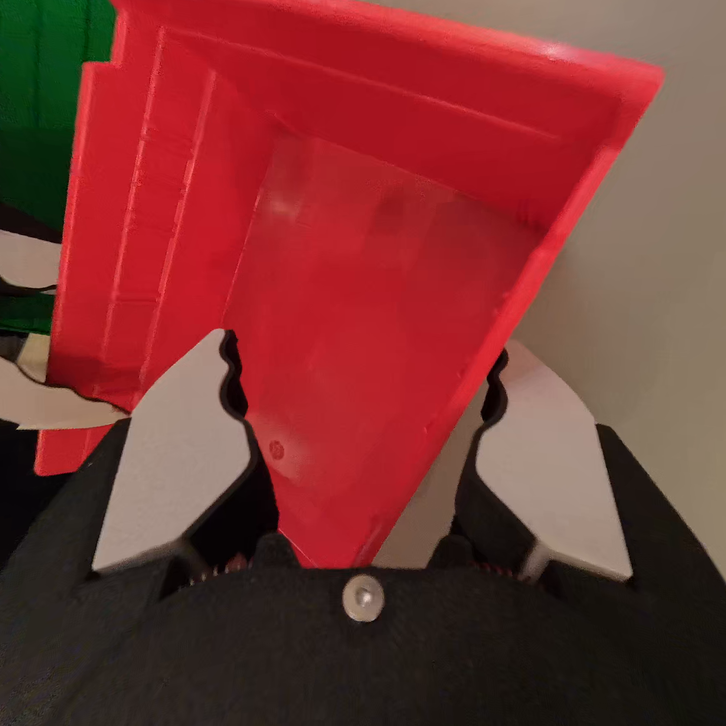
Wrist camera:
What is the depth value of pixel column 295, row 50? I'd estimate 4.7 in.
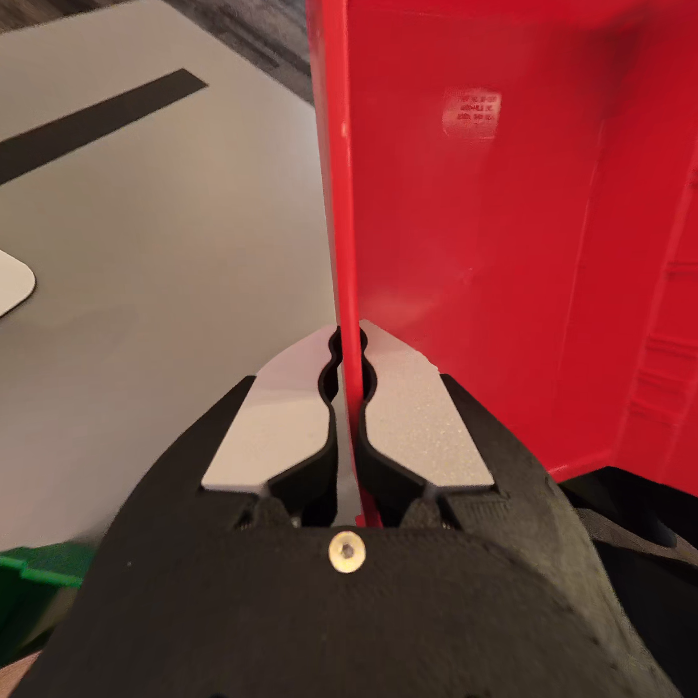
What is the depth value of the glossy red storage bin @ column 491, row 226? I'd estimate 7.1 in.
